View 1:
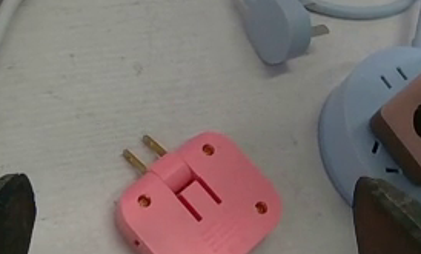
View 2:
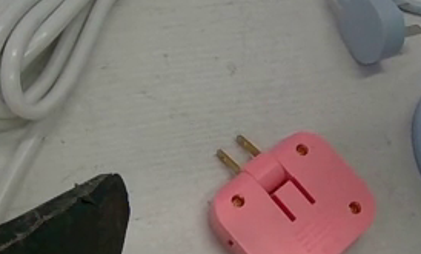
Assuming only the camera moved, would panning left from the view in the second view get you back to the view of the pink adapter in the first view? No.
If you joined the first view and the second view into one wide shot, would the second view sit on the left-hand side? Yes.
